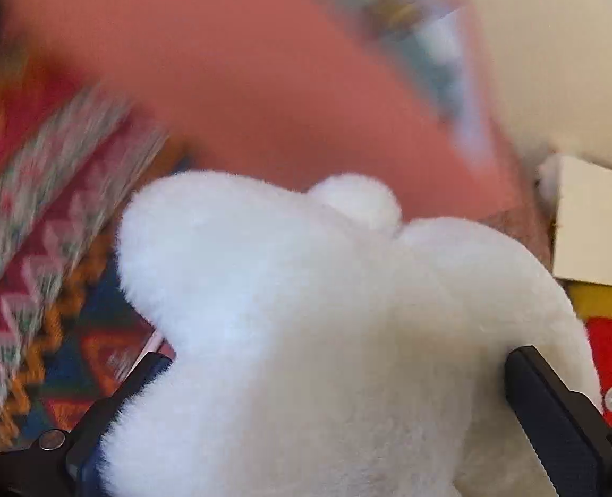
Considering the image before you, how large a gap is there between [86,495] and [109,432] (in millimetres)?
15

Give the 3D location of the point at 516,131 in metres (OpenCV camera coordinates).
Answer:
(0.529, -0.295, 0.869)

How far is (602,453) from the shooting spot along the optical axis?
0.049 m

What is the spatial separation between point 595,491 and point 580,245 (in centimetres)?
92.1

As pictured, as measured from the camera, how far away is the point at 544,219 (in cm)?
74.7

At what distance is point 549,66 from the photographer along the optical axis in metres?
0.699

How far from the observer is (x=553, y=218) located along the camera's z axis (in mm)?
795

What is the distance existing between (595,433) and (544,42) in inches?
35.51

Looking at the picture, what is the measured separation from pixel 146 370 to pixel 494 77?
3.079 feet

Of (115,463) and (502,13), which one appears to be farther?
(502,13)

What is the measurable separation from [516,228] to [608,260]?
451 millimetres

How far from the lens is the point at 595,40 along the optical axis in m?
0.599

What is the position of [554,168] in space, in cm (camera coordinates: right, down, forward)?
(59.2, -18.9, 79.8)

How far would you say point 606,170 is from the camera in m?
0.773

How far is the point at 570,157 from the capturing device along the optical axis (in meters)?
0.787

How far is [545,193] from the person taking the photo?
81.7 cm

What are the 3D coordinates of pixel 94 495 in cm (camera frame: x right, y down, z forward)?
(-3.9, 4.4, 5.3)

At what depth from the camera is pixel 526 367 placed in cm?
8.0

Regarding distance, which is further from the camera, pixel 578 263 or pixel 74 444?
pixel 578 263

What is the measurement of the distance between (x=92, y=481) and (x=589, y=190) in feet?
3.372
